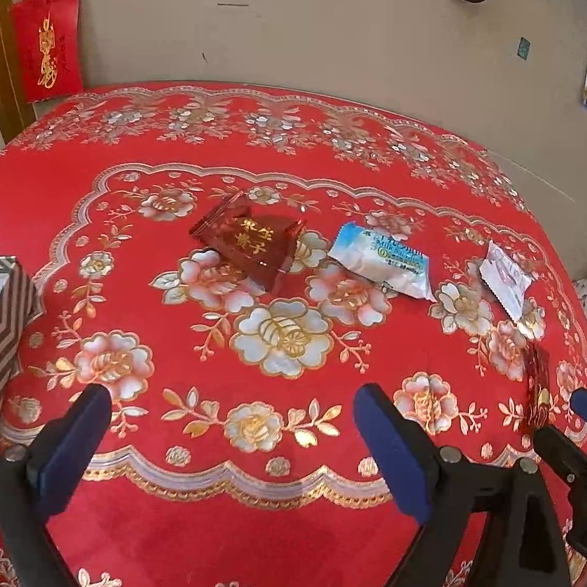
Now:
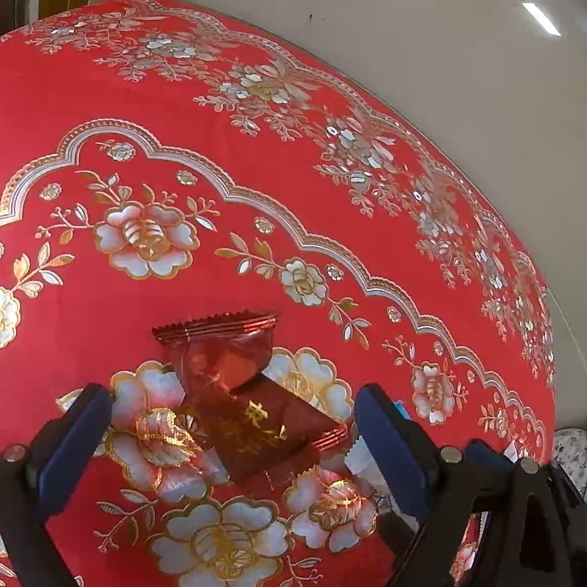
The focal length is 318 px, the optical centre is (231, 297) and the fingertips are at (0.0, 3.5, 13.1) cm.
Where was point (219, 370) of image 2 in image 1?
[225, 220]
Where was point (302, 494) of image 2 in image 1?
[319, 291]
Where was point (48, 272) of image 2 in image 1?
[121, 235]
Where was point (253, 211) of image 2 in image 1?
[219, 176]
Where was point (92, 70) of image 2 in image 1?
[84, 147]
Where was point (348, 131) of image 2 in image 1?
[261, 117]
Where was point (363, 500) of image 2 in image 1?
[368, 289]
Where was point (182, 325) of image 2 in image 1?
[203, 220]
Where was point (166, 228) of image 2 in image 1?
[176, 197]
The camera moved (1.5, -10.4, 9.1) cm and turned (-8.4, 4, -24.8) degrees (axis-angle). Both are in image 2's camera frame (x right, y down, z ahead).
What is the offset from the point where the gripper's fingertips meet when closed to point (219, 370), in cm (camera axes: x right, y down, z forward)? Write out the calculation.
Same point in image 1: (225, 220)
Lens distortion: small
Without the rotation = (225, 220) rotated by (8.4, -4, 24.8) degrees = (247, 170)
Shift in y = 170 - 370 = -200 px
Pixels from centre = 170 - 297 = -127 px
Depth = (focal length × move down - pixels from centre × move ahead) / shift = (318 × (-10.4) - (-127) × 9.1) / (-200) = (-3307.2 - (-1155.7)) / (-200) = -2151.5 / (-200) = 10.8 cm
Right of the camera = (x - centre x) × depth / focal length = (219 - 231) × 10.8 / 318 = -0.4 cm
Down from the camera = (y - centre y) × depth / focal length = (370 - 297) × 10.8 / 318 = 2.5 cm
From the fingertips = (right, down, depth) - fingertips = (-0.4, 2.5, 10.8) - (0.0, 3.5, 13.1) = (-0.4, -1.0, -2.3) cm
If I closed now, would that point be between the fingertips? maybe
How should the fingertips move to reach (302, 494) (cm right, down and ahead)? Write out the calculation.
Same point in image 1: (319, 291)
Lens distortion: too large to triangulate
Depth ≈ 12.3 cm
Right of the camera ≈ 3.3 cm
Down from the camera ≈ 9.1 cm
From the fingertips = (right, down, depth) - fingertips = (3.3, 9.1, 12.3) - (0.0, 3.5, 13.1) = (3.3, 5.6, -0.8) cm
If I closed now, would that point be between the fingertips? no
